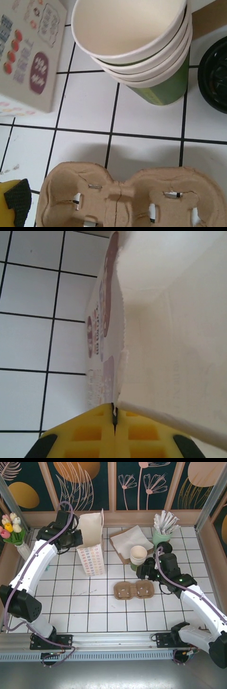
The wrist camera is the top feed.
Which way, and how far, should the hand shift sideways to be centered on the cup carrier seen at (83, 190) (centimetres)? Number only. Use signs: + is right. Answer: -6.0
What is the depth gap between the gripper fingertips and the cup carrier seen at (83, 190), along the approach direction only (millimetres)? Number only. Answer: 139
